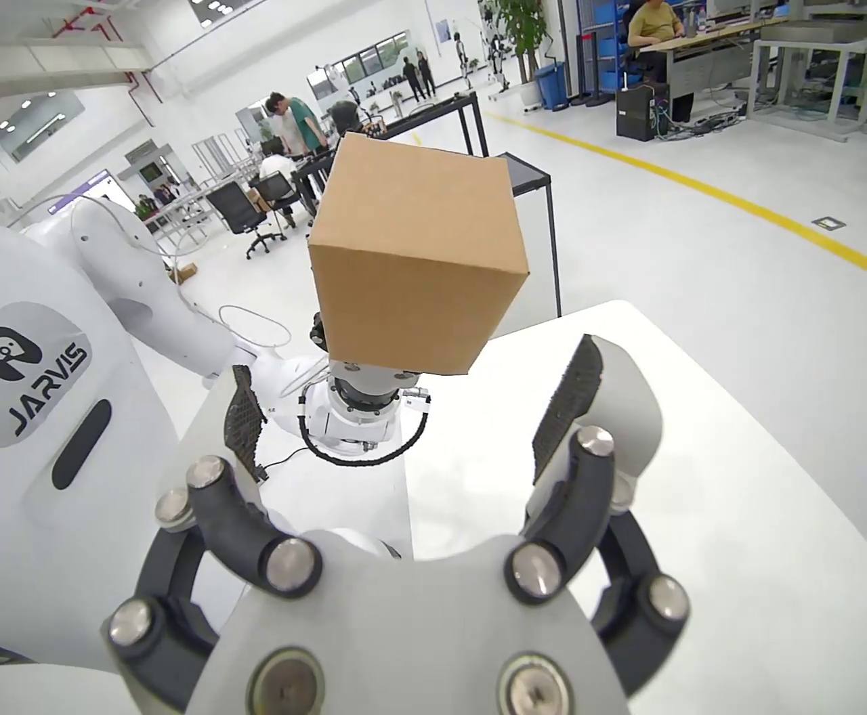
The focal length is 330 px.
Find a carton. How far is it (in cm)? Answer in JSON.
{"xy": [413, 269], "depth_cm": 12.0}
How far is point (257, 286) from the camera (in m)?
3.371
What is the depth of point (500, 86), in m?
5.428
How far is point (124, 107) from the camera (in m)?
4.635
